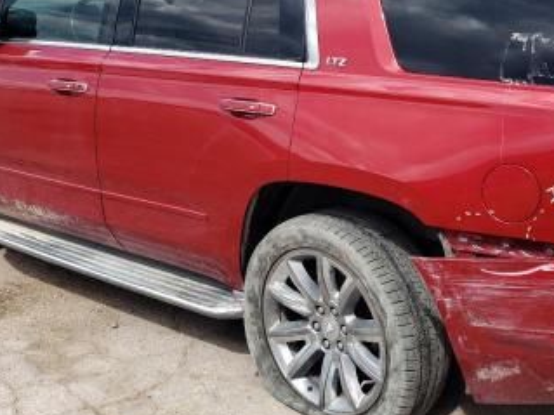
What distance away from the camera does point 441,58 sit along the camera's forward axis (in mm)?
2913

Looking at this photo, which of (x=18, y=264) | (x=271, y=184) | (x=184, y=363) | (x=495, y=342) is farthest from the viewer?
(x=18, y=264)

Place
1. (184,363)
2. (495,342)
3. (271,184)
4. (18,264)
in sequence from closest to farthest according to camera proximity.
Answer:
(495,342)
(271,184)
(184,363)
(18,264)

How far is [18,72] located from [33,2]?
1.20 feet

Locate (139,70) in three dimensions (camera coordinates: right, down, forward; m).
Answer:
(-0.58, -0.58, 3.78)

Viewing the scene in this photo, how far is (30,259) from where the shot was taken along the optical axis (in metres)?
5.37

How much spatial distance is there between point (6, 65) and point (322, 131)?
78.8 inches

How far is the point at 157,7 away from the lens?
12.6 ft

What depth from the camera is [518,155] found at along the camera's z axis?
8.85 ft

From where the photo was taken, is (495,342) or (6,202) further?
(6,202)

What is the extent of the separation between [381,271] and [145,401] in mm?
1213

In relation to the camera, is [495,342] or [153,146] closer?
[495,342]

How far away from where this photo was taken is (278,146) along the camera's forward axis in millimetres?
3275

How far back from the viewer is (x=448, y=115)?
2.83m

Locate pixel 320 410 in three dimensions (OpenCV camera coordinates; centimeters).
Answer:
(17, 76, 346)

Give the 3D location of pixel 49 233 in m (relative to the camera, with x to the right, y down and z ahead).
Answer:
(-1.16, 0.13, 4.67)

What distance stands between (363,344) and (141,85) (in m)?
1.41

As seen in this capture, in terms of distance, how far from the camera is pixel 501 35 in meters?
2.80

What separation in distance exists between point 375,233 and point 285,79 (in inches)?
25.7

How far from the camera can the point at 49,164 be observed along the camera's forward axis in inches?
169

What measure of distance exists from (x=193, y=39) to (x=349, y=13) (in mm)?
793

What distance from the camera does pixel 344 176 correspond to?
3101 mm

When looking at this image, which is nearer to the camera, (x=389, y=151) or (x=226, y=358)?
(x=389, y=151)
